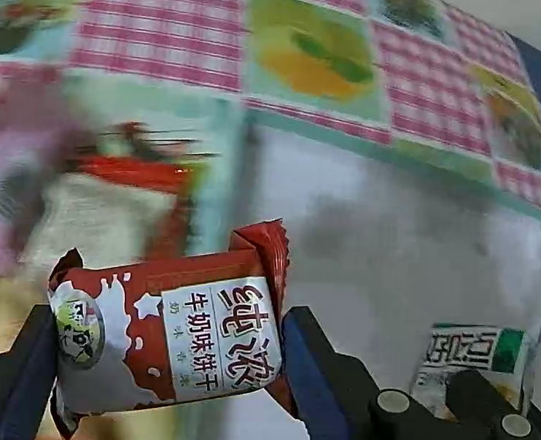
Q1. Point (81, 231) vs point (297, 327), which is nearer the lens?
A1. Point (297, 327).

Q2. Distance, point (418, 328) to point (81, 231)?
A2. 21.5 centimetres.

Q3. Work out how far point (476, 411) is from point (389, 427).
A3. 10.9 centimetres.

Q4. Depth reading at point (476, 411)?
A4. 15.0 centimetres.

Q5. How much distance lies between point (351, 307) and point (330, 171), point to point?
A5. 9.2 centimetres.

Q6. For this photo, is point (330, 171) or point (389, 427) closer to the camera?
A6. Point (389, 427).

Q7. does the camera sit more than 40 centimetres from point (351, 307)
Reply YES or NO.
A7. NO.

Q8. What distance is point (418, 328) from the camera at?
A8. 28.0 centimetres.

